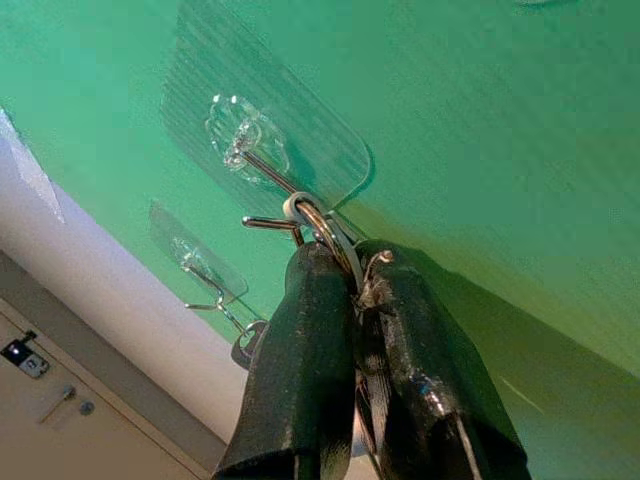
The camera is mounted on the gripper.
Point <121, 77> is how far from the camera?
around 13.6cm
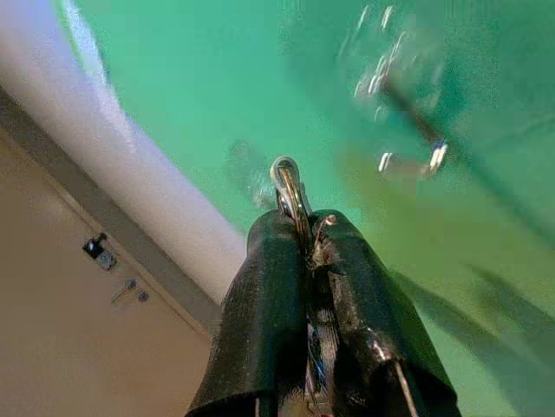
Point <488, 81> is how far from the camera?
around 7.5cm
